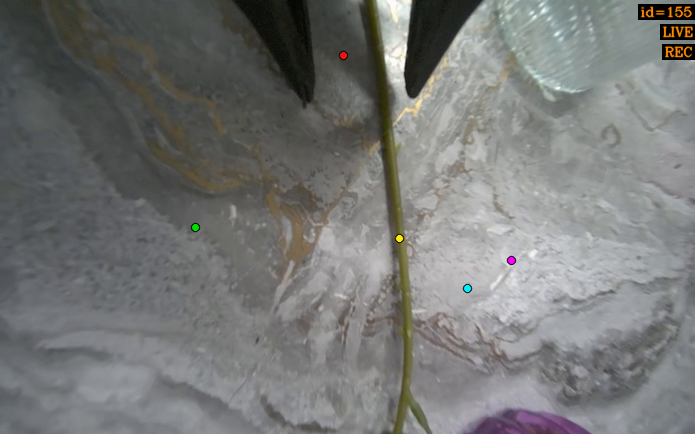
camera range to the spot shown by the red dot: 10.0 centimetres
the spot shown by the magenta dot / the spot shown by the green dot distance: 14.9 centimetres
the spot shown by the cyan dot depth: 12.5 centimetres
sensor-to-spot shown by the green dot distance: 9.4 centimetres
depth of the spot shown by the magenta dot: 12.9 centimetres
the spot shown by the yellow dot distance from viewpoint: 11.1 centimetres
